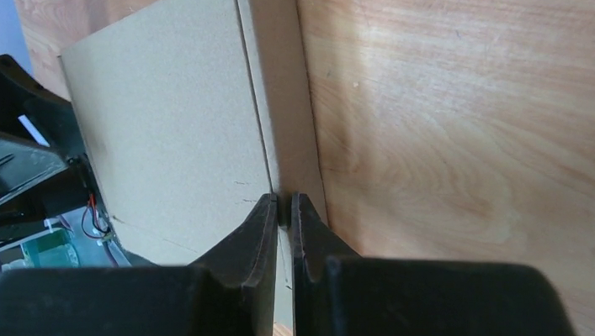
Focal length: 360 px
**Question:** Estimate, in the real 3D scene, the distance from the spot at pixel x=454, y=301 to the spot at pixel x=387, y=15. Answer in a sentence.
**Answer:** The straight-line distance between the spot at pixel x=454, y=301 and the spot at pixel x=387, y=15 is 110 millimeters.

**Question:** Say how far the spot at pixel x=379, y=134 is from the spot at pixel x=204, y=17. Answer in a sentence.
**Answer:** The Euclidean distance from the spot at pixel x=379, y=134 to the spot at pixel x=204, y=17 measures 83 millimeters.

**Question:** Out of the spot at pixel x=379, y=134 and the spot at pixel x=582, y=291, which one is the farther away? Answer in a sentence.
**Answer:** Between the spot at pixel x=582, y=291 and the spot at pixel x=379, y=134, the one that lies farther from the camera is the spot at pixel x=379, y=134.

